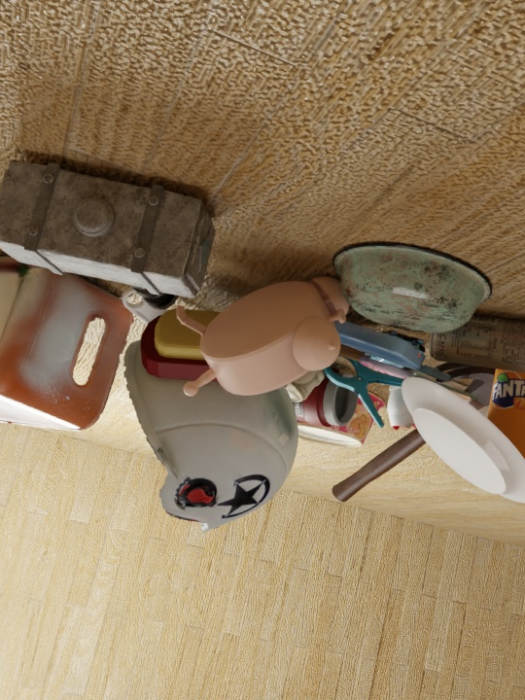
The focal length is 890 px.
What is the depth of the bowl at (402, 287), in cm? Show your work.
Edges: (333, 264), (491, 293)
Real span parallel to the image plane ≈ 15.6 cm
Span in pixels = sqrt((491 - 333)^2 + (293 - 264)^2) = 161 px
Depth = focal length * real span / span in pixels = 890 * 15.6 / 161 = 86.2 cm
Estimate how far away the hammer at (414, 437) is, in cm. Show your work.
Edges: (332, 487), (491, 378)
Real span parallel to the image plane ≈ 25.4 cm
Span in pixels = sqrt((491 - 332)^2 + (487 - 378)^2) = 193 px
Depth = focal length * real span / span in pixels = 890 * 25.4 / 193 = 117.1 cm
